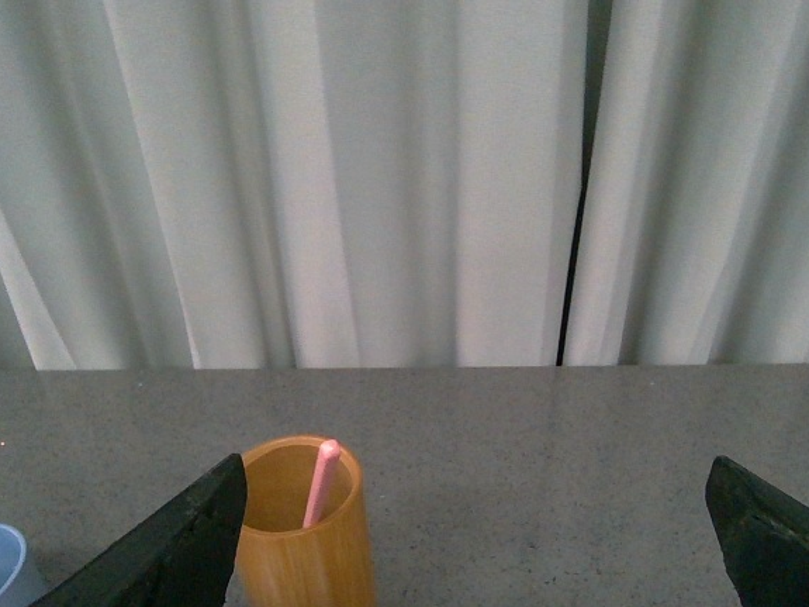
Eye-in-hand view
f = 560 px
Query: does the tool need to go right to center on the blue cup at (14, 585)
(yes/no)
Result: No.
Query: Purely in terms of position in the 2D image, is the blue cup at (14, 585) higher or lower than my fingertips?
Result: Lower.
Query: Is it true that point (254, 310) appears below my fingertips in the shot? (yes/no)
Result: No.
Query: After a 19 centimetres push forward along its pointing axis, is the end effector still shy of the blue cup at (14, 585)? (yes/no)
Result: No.
